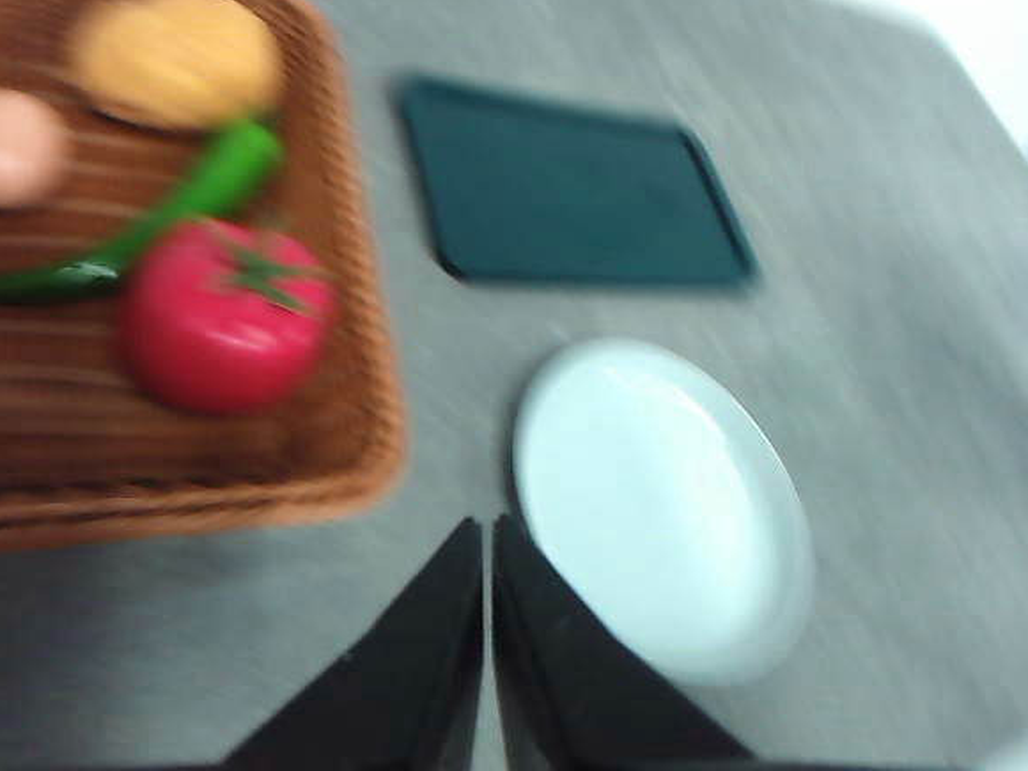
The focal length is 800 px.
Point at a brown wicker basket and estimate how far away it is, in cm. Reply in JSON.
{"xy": [39, 451], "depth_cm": 31.3}
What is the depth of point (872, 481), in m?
0.55
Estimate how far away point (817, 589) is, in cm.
47.9
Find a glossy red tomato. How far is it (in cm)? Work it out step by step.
Location: (229, 305)
Endpoints: (125, 300), (323, 339)
Size in the image = √((323 - 125)² + (339 - 300)²) = 202 px
Real size ≈ 7.5 cm
Distance = focal length · real size / size in the image = 800 · 7.5 / 202 = 29.7 cm
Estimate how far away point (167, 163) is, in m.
0.40
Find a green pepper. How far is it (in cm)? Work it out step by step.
Location: (240, 158)
Endpoints: (7, 302), (279, 143)
Size in the image = √((279 - 7)² + (302 - 143)²) = 315 px
Real size ≈ 14.5 cm
Distance = focal length · real size / size in the image = 800 · 14.5 / 315 = 36.8 cm
